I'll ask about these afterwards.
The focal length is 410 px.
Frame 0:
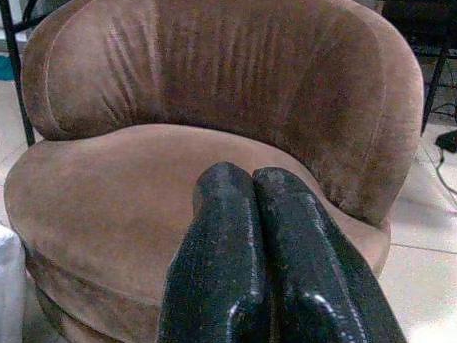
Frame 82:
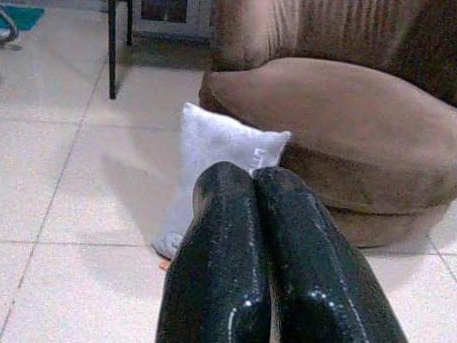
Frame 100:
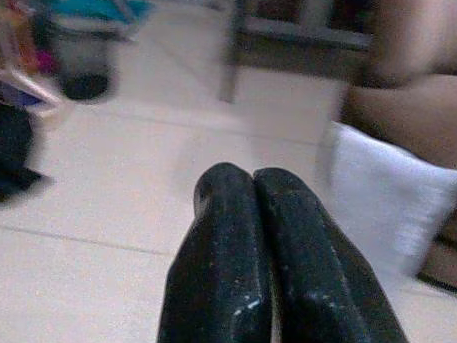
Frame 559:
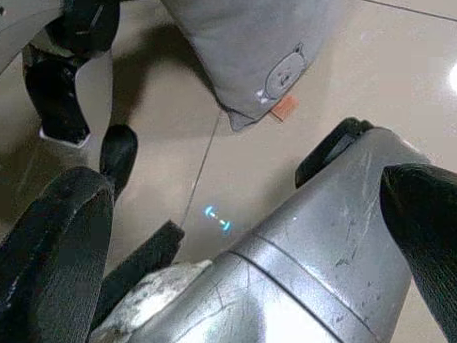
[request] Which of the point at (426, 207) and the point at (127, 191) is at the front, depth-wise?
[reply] The point at (426, 207)
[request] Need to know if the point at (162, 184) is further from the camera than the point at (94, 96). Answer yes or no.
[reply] Yes
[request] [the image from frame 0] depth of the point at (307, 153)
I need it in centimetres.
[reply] 85.0 cm
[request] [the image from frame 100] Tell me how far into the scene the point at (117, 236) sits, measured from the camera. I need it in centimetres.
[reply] 99.2 cm
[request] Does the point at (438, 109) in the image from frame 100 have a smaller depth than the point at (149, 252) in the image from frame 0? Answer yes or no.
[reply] No
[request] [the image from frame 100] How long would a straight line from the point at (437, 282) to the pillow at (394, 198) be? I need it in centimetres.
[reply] 35.9 cm
